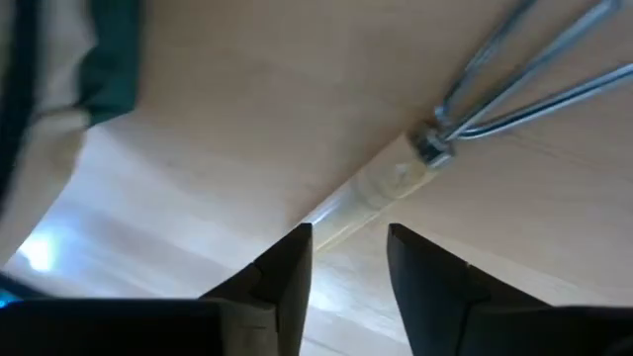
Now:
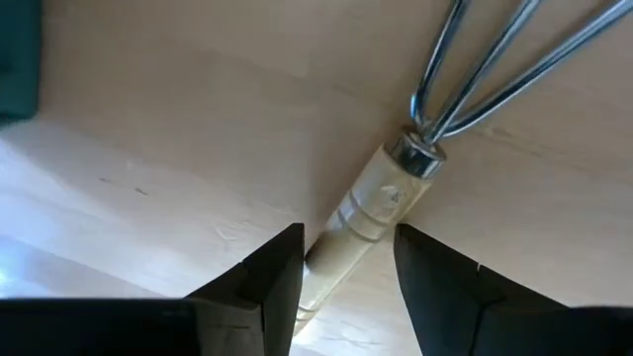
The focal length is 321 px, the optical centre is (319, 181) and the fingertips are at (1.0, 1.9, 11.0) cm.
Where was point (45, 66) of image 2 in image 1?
[143, 72]
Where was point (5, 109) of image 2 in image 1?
[110, 102]
